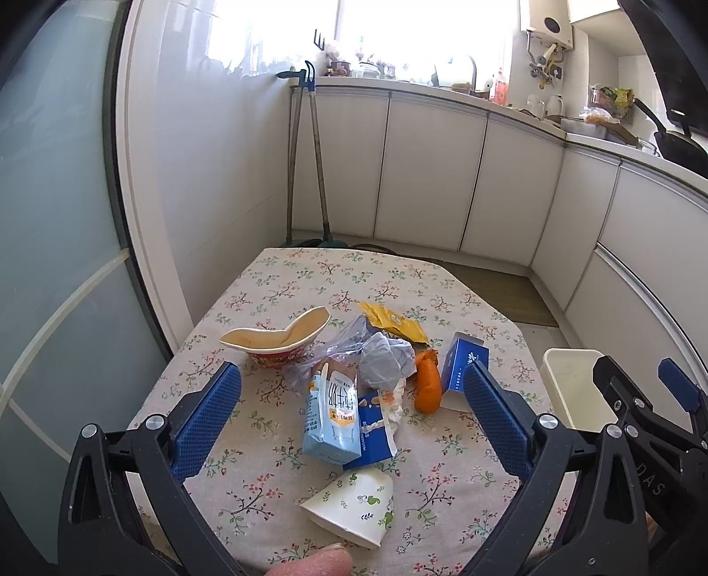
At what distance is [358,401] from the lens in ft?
0.992

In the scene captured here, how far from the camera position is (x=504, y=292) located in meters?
1.108

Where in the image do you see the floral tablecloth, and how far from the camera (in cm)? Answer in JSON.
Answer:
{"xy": [283, 283], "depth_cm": 56.0}

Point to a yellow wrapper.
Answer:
[394, 321]

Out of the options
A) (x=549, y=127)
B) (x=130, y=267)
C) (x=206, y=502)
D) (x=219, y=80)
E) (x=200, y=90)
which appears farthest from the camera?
(x=549, y=127)

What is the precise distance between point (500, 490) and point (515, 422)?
299 mm

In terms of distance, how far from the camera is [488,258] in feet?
3.994

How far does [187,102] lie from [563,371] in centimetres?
102.9

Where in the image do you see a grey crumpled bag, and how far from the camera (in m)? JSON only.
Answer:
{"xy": [382, 361], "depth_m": 0.327}

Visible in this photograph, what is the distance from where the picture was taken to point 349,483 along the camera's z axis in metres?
0.228

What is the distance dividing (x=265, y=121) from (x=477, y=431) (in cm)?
102.1

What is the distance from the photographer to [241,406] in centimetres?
32.2

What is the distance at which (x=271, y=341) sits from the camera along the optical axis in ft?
1.053

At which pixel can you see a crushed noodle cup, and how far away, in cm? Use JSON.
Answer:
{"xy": [276, 339], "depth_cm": 32.3}

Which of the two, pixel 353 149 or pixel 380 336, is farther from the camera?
pixel 353 149

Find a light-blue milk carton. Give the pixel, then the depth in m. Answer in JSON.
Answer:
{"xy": [332, 412], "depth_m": 0.272}

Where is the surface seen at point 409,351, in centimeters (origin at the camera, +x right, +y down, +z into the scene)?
(7.8, 8.5, 36.6)

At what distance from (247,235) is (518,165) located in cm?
112.2

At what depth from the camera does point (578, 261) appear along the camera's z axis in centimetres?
79.0

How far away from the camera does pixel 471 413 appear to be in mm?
338

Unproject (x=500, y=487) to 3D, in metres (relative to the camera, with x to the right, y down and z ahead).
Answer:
(0.184, 0.247, 0.237)

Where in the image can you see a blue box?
[464,370]
